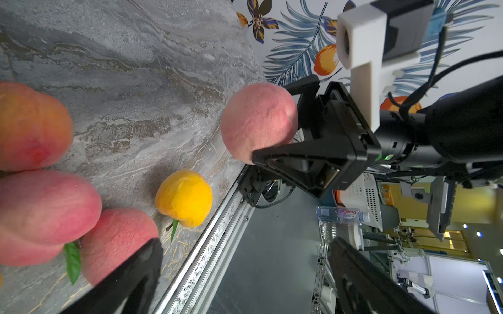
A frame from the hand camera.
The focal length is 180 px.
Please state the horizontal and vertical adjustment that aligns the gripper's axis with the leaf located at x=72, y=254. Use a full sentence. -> The in-plane displacement from the gripper axis to the leaf located at x=72, y=254 amounts to 16.6 cm to the left and 7.1 cm down.
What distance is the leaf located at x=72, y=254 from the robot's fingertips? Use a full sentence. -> The gap between the jaw tips and the leaf located at x=72, y=254 is about 18.5 cm.
